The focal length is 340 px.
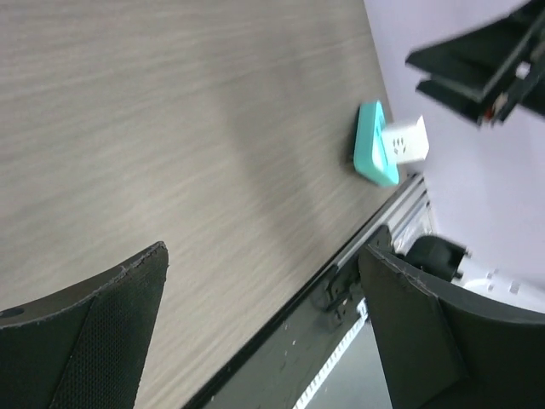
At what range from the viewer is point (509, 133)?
1.960 feet

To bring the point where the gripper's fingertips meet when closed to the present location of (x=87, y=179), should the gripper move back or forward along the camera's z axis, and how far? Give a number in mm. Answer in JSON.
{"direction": "forward", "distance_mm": 129}

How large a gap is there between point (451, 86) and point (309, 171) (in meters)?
0.222

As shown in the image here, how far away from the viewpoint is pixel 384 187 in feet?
2.052

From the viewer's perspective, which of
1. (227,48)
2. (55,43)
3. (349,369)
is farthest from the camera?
(349,369)

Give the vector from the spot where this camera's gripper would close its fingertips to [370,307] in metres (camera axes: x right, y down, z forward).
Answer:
(0.042, 0.021, -0.018)

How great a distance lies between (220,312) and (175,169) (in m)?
0.162

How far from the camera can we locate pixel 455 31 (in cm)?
56.7

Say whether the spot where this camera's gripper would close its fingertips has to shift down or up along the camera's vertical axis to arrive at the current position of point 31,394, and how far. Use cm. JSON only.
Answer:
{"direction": "down", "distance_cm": 1.8}

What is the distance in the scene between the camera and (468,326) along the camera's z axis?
6.9 centimetres

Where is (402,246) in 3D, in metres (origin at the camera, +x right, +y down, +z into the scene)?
(0.256, 0.080, 0.661)

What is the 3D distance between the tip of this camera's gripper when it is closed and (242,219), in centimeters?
24.4

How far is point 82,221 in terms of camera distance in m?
0.275

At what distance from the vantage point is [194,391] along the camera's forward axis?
0.341 m

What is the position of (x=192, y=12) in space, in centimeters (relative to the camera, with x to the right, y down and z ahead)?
(-8.6, -20.6, 35.3)

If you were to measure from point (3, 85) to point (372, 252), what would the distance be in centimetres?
28.2

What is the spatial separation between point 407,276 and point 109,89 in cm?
29.5

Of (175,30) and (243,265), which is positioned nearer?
(175,30)

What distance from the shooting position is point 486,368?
6.4 cm

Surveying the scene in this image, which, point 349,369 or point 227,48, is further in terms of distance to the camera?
point 349,369

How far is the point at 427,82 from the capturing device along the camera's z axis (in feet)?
1.256

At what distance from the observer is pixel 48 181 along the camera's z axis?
0.259m

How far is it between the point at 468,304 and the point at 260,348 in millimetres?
364

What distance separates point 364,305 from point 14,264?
477 mm

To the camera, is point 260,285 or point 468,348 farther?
point 260,285

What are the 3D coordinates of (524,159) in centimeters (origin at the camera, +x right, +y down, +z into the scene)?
(45.7, -8.5, 60.3)

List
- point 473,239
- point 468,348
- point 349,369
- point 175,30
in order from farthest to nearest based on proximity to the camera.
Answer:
point 473,239 → point 349,369 → point 175,30 → point 468,348
